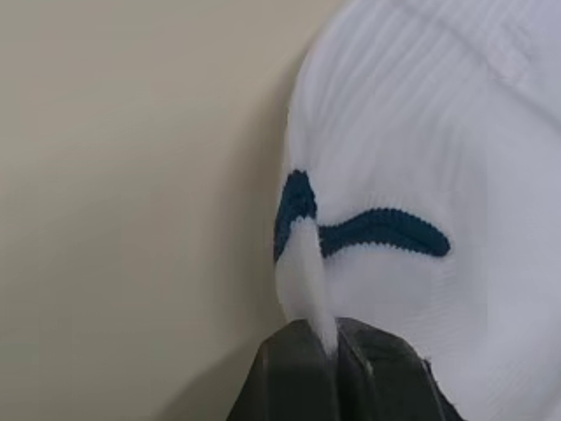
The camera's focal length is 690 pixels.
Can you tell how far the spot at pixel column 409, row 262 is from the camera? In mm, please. 110
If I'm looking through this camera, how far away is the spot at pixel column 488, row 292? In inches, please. 4.5
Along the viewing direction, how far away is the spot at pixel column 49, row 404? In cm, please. 10.2
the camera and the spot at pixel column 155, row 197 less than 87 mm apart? no
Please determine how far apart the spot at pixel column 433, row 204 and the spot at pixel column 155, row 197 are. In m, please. 0.049
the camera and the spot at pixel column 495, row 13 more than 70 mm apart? yes
